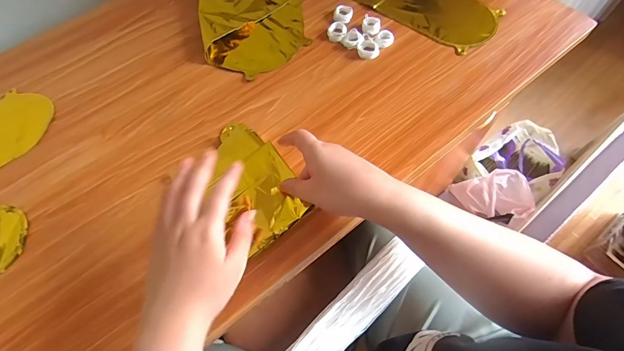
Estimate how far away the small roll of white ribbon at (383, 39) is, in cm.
51.6
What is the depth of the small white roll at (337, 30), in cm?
52.6
